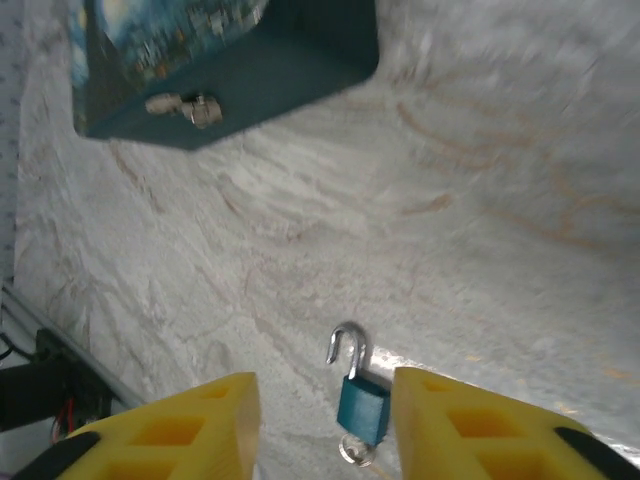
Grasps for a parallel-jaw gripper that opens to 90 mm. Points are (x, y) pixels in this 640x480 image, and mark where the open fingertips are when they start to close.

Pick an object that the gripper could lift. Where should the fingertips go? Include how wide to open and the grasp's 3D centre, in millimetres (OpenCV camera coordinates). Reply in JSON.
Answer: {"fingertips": [[318, 339], [426, 474]], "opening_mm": 79, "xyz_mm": [22, 78, 189]}

